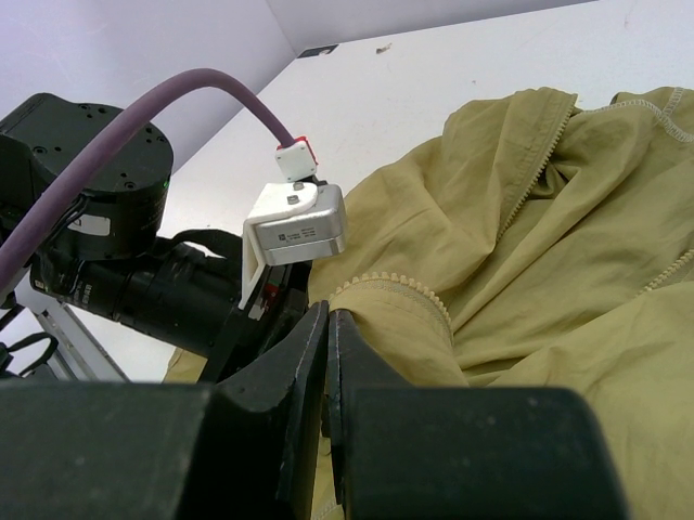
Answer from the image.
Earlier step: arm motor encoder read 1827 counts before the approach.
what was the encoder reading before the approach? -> It read 1827 counts before the approach.
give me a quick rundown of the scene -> A crumpled khaki garment with zippers is lying on a white surface. A black robot arm with a silver camera-like module on a white bracket reaches in from the left, and dark gripper fingers fill the bottom edge next to part of the fabric.
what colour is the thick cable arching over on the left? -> The thick cable is purple.
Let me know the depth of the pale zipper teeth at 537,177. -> 13.1 inches
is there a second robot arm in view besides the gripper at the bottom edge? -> Yes, a black robot arm comes in from the left.
